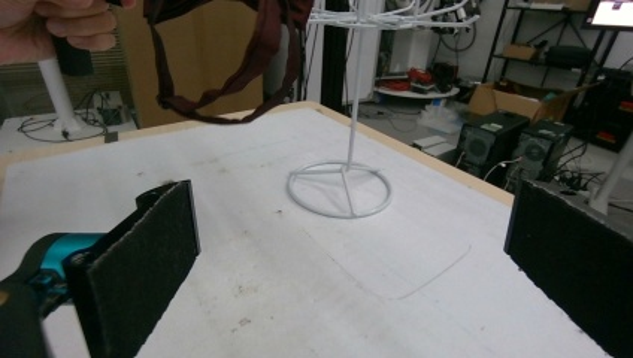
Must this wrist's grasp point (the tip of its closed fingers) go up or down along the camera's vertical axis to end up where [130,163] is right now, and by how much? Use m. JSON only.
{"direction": "up", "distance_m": 0.028}

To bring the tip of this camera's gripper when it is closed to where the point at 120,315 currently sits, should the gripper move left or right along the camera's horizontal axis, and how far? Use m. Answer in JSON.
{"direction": "left", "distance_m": 0.044}

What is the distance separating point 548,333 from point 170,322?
11.55 inches

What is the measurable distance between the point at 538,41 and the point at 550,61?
424 mm

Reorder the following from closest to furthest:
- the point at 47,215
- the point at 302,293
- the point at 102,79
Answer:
the point at 302,293 → the point at 47,215 → the point at 102,79

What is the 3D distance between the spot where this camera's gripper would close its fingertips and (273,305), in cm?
18.7

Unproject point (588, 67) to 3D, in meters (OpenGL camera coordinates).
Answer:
(1.863, 0.756, -2.203)

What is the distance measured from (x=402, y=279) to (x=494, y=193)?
239 millimetres

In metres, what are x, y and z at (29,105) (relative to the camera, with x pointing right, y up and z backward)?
(-2.102, 0.536, -2.357)

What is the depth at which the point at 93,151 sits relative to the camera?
1.615 feet

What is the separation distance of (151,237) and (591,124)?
2.899 metres

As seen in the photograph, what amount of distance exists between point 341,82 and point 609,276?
128.5 centimetres

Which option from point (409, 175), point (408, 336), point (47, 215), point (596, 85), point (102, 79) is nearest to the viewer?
point (408, 336)

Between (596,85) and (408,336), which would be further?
(596,85)

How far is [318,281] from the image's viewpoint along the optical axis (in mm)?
289

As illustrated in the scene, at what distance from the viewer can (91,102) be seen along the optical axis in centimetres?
227.8

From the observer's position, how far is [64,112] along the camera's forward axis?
2125 mm

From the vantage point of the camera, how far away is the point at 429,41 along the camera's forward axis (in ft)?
9.817

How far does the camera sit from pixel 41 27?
258 millimetres

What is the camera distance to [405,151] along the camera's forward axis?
56.5cm

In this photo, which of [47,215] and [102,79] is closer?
[47,215]

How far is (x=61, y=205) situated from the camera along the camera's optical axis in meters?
0.374

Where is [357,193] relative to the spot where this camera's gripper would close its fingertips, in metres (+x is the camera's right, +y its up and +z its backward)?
(0.044, -0.013, -0.305)

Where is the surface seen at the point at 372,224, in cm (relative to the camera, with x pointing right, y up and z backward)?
(6.3, -5.2, -36.3)

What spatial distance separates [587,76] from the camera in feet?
7.753

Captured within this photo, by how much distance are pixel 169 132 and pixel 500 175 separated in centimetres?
157.0

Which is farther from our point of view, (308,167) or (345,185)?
(308,167)
